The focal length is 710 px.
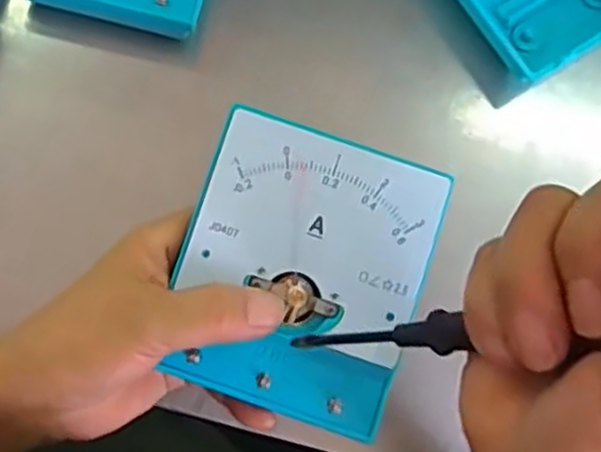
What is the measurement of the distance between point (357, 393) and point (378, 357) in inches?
0.70

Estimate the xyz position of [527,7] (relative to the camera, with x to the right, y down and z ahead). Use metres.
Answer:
(0.118, -0.115, 0.381)

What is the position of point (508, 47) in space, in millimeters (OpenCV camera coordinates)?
(106, -92, 375)

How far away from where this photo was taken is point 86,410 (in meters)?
0.279

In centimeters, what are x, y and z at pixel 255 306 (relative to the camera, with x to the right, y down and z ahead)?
(-1.8, 3.0, 27.3)

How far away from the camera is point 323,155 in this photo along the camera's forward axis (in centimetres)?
29.2

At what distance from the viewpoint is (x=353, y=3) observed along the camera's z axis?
0.379 meters

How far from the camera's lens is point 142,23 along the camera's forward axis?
0.337m

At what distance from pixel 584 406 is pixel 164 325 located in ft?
0.463

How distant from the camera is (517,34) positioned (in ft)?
1.241

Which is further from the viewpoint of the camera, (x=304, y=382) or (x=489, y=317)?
(x=304, y=382)

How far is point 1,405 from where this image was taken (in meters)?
0.265

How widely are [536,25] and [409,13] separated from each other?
6.5 cm

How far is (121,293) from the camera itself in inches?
10.56

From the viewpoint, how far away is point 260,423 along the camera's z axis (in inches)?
11.71

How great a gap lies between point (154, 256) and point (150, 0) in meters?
0.131

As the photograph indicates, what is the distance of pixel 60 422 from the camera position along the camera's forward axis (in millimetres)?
277

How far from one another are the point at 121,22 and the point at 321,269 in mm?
159

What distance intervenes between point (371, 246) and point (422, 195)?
0.029 meters
